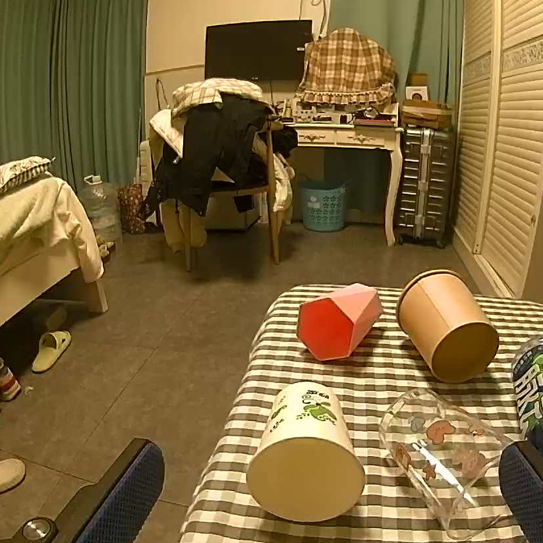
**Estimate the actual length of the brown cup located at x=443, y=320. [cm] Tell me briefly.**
Best guess, 11.8 centimetres.

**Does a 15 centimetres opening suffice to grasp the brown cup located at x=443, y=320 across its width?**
Yes

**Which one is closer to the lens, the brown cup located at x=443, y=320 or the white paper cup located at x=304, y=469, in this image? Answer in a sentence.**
The closer one is the white paper cup.

